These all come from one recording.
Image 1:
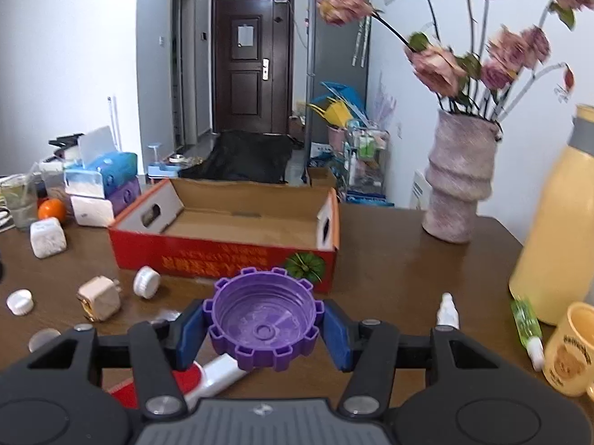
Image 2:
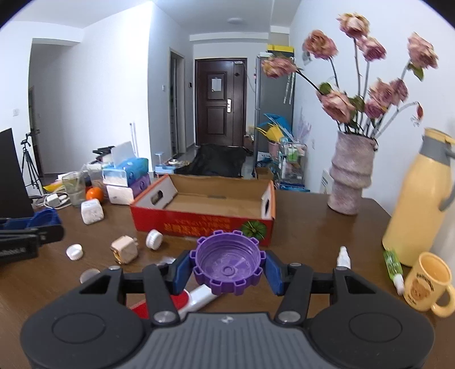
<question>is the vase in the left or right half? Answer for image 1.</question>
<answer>Right.</answer>
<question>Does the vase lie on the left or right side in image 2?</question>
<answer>Right.</answer>
